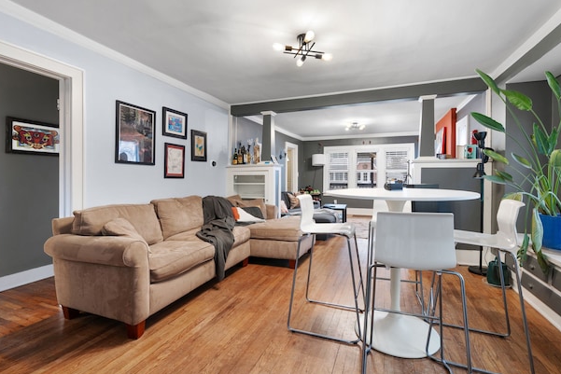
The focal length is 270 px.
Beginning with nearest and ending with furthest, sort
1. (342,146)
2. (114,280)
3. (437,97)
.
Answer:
(114,280)
(437,97)
(342,146)

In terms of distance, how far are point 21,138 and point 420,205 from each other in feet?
15.0

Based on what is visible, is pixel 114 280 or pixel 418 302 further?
pixel 418 302

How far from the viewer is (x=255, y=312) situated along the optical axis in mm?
2228

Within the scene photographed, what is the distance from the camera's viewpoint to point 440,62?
9.96 ft

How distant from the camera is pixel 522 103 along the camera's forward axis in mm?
1909

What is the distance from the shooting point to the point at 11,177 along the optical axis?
290 centimetres

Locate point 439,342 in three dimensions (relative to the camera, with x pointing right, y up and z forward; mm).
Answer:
(1047, -1026, 1764)

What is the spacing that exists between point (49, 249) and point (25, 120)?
1799mm

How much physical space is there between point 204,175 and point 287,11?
282cm

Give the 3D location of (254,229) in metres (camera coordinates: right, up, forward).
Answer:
(-0.33, -0.55, 3.48)

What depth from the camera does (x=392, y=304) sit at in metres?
1.98

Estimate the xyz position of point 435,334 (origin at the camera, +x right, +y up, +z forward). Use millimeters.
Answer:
(1076, -1022, 1857)

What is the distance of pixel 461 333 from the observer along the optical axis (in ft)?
6.18

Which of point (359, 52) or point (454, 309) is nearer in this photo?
point (454, 309)

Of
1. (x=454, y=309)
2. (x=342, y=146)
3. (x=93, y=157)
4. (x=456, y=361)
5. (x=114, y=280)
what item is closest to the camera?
(x=456, y=361)

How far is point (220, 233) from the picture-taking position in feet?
9.74

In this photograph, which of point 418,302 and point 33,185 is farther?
point 33,185

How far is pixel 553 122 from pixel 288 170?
20.2ft

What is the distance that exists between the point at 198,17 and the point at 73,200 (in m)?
2.03

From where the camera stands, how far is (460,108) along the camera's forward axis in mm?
4658

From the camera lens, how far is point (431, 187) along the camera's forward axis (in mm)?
3052

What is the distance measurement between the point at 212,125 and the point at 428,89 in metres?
3.31
